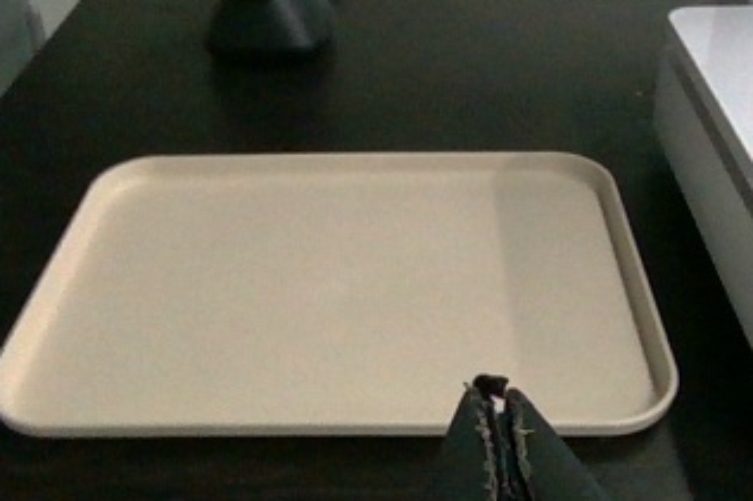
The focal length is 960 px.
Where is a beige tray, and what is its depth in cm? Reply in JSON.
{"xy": [283, 293], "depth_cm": 48.7}
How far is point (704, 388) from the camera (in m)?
0.419
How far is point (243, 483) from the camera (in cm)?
38.6
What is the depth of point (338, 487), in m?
0.383
